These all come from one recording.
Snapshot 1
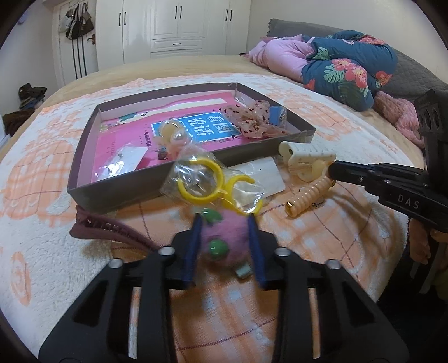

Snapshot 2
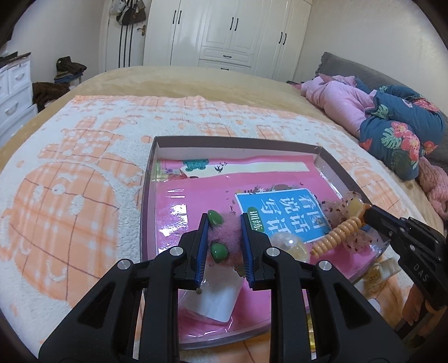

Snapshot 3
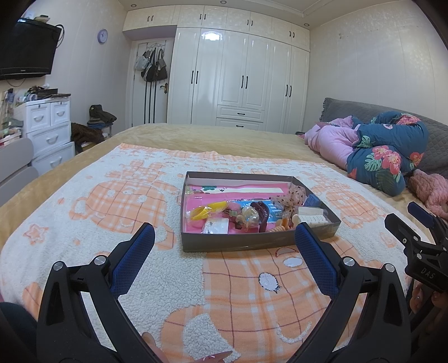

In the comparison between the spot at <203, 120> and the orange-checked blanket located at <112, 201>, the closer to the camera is the orange-checked blanket located at <112, 201>.
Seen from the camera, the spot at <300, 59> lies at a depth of 232.7 cm.
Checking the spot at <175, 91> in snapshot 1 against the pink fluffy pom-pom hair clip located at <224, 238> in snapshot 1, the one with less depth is the pink fluffy pom-pom hair clip located at <224, 238> in snapshot 1.
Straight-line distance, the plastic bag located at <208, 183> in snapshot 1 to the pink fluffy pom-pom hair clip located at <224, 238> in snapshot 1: 5.0 cm.
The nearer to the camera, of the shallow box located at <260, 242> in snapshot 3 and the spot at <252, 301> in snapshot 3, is the spot at <252, 301> in snapshot 3.
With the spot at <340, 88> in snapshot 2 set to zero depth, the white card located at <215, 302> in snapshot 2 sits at -56.4 cm.
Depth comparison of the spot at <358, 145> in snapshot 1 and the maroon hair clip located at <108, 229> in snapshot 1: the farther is the spot at <358, 145> in snapshot 1.
